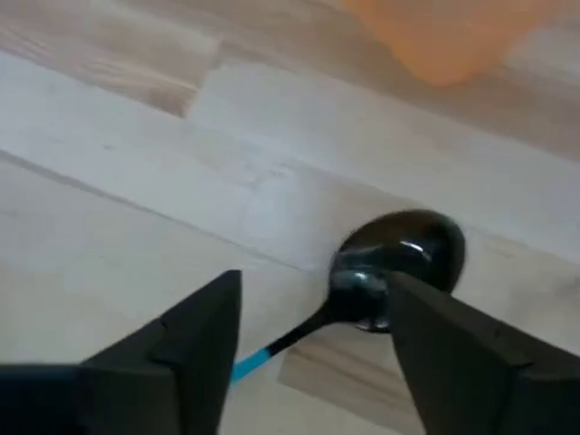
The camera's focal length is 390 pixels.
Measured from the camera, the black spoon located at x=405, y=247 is 15.4 centimeters away.
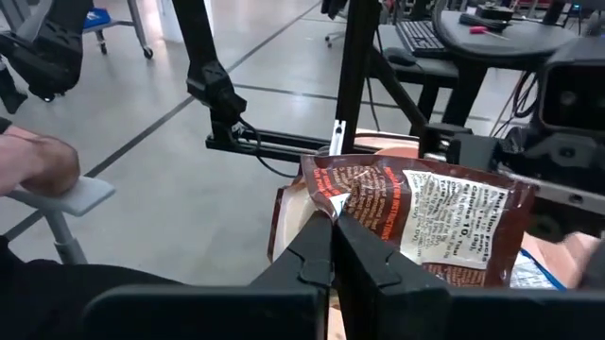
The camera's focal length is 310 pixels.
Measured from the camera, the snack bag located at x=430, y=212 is 12.6 centimeters away.
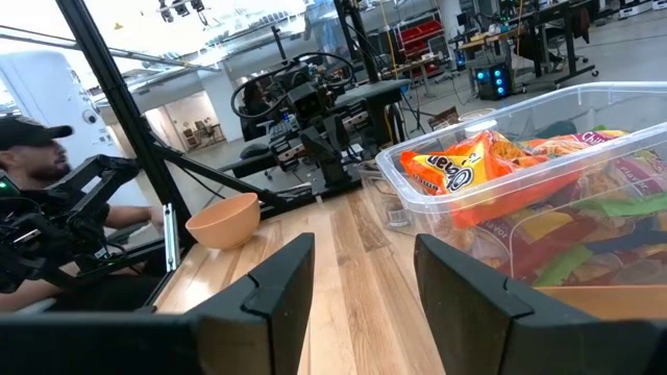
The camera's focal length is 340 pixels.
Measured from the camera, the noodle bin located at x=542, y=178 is 23.0 centimeters away.
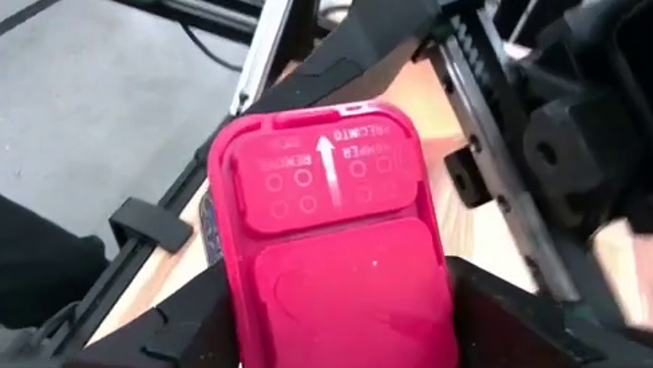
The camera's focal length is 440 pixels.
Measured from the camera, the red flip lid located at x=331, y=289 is 8.4 centimeters away.
